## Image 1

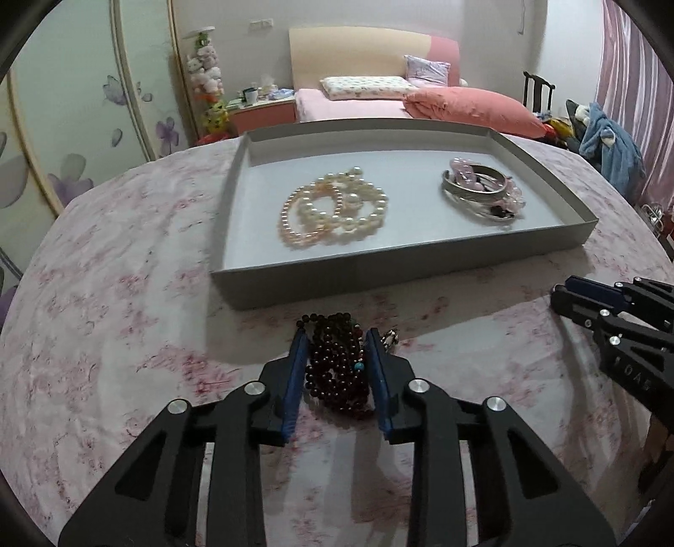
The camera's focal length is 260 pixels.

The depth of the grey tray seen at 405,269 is 141mm.
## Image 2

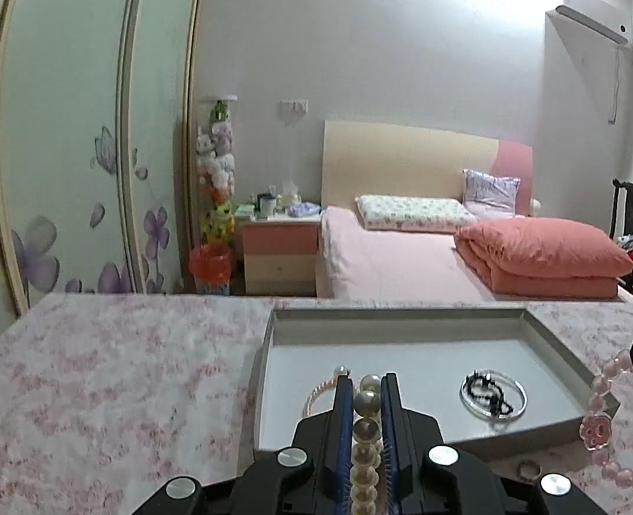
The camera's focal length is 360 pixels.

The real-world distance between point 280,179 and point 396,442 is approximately 2340mm.
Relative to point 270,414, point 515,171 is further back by 1961mm.
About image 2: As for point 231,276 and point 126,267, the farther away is point 231,276.
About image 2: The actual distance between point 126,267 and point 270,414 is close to 1487mm.
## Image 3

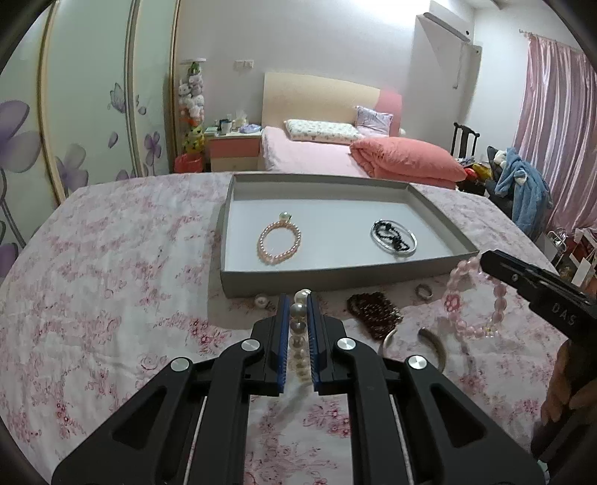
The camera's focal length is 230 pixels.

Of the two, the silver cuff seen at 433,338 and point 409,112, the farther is point 409,112.
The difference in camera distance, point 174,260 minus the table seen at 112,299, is 56mm.
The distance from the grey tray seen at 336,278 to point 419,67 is 2945mm.
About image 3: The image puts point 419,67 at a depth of 1799mm.
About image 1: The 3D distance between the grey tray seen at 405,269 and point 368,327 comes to 38mm.
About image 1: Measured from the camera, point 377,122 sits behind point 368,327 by 126mm.
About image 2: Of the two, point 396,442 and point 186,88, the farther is point 186,88.
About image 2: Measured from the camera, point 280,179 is 2337mm away.
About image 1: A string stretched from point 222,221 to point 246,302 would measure 57mm.
